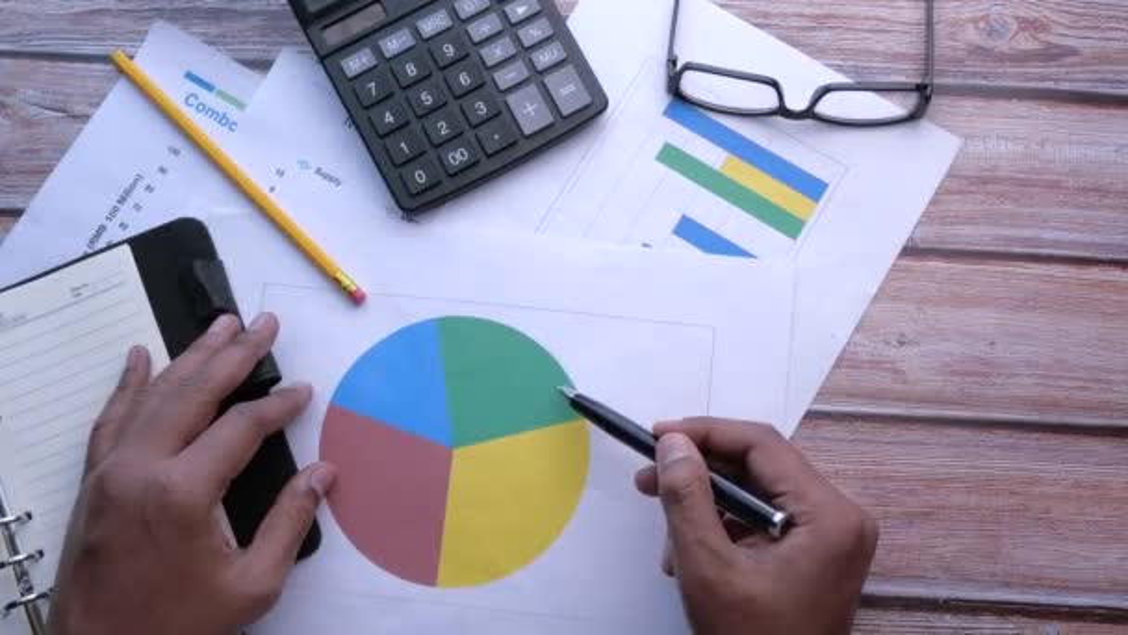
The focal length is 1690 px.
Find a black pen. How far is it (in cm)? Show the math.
Position in the image: (648, 450)
Opposite edges: (559, 388), (785, 530)
Span in pixels = sqrt((785 - 559)^2 + (530 - 388)^2) = 267 px
Physical span ≈ 13.2 cm
Distance from the camera = focal length * physical span / span in pixels = 1690 * 13.2 / 267 = 83.6 cm
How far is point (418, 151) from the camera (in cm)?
90.9
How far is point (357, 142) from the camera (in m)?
0.928
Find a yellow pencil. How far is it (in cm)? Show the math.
Position in the image: (238, 177)
Opposite edges: (114, 52), (362, 301)
Span in pixels = sqrt((362 - 114)^2 + (301 - 52)^2) = 351 px
Physical span ≈ 19.1 cm
Distance from the camera = focal length * physical span / span in pixels = 1690 * 19.1 / 351 = 92.0 cm
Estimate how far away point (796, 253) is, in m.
0.908
